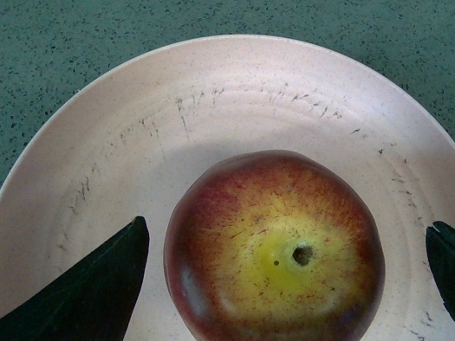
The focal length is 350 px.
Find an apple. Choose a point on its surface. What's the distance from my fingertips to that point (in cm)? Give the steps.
Where the fingertips would meet: at (282, 232), depth ≈ 10.2 cm
Apple: at (275, 257), depth ≈ 9.8 cm
Forward = object depth − fingertip depth = 9.8 − 10.2 = -0.4 cm
Right of the fingertips ≈ -0.2 cm
Down from the fingertips ≈ 0.6 cm
Distance = √(forward² + right² + down²) = √((-0.4)² + (-0.2)² + 0.6²) = 0.7 cm
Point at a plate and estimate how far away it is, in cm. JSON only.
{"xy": [192, 104], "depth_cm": 19.8}
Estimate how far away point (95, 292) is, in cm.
7.4
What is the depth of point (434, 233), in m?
0.097
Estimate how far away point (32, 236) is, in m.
0.151
